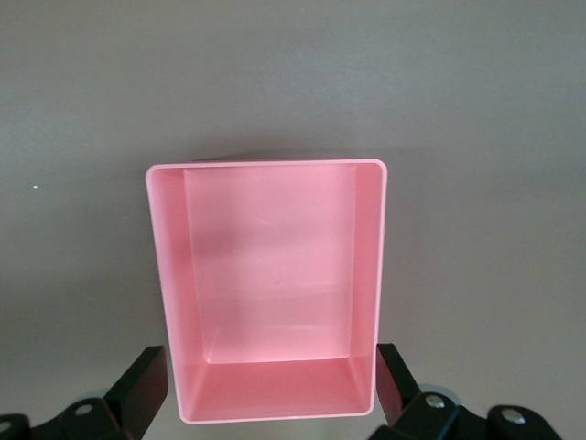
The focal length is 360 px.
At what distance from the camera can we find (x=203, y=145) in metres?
0.44

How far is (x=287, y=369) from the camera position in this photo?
0.52 meters

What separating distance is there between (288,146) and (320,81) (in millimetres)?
85

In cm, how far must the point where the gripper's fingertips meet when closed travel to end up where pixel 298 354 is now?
39.2

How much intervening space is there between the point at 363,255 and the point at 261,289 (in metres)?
0.15

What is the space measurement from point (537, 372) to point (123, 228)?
26.06 inches

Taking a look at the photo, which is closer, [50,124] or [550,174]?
[50,124]

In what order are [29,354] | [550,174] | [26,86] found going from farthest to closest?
[29,354]
[550,174]
[26,86]

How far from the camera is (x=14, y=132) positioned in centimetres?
42.2

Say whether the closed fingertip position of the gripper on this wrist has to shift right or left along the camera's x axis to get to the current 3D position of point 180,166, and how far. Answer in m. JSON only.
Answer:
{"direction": "left", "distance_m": 0.102}

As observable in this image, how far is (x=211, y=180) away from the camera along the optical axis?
17.69 inches

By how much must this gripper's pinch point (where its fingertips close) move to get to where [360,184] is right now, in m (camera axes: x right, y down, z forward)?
(0.091, -0.105, 0.274)

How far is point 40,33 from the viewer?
1.295 ft

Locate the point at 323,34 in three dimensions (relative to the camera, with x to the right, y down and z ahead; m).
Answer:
(0.033, -0.217, 0.408)

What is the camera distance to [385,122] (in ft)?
1.44

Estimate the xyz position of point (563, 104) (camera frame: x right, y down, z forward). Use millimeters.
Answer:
(339, -147, 443)

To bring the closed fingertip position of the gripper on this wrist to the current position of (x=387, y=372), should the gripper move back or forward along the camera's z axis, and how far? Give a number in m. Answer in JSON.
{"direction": "back", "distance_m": 0.035}

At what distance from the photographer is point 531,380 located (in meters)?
0.56

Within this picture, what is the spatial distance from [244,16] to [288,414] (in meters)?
0.48

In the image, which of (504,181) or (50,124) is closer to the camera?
(50,124)

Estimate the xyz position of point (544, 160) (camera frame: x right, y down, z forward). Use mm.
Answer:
(328, -80, 462)

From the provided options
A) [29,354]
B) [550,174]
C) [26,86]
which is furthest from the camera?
[29,354]

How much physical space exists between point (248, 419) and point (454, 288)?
0.33 meters

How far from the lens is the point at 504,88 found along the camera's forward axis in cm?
43.4

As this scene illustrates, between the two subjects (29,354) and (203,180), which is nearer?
(203,180)

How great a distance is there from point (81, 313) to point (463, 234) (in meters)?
0.55

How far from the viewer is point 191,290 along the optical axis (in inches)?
18.72
